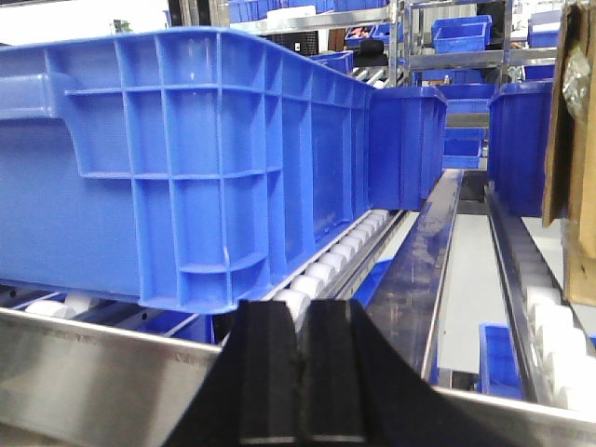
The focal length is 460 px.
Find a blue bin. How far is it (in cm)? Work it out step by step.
Pixel: (406, 114)
Endpoints: (404, 208), (408, 87)
Span in pixels = √((408 − 404)² + (208 − 87)²) = 121 px
Physical span ≈ 16.8 cm
Distance from the camera = focal length × physical span ÷ span in pixels = 460 × 16.8 ÷ 121 = 63.9 cm
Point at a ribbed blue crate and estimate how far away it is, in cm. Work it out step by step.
Pixel: (184, 171)
Endpoints: (186, 28), (186, 310)
Span in pixels = 310 − 28 = 282 px
Physical span ≈ 16.3 cm
Distance from the camera = focal length × physical span ÷ span in pixels = 460 × 16.3 ÷ 282 = 26.6 cm
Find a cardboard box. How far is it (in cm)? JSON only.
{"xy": [570, 188], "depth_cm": 32.2}
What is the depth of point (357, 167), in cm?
56.2
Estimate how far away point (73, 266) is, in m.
0.323
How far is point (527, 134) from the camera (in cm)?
59.3
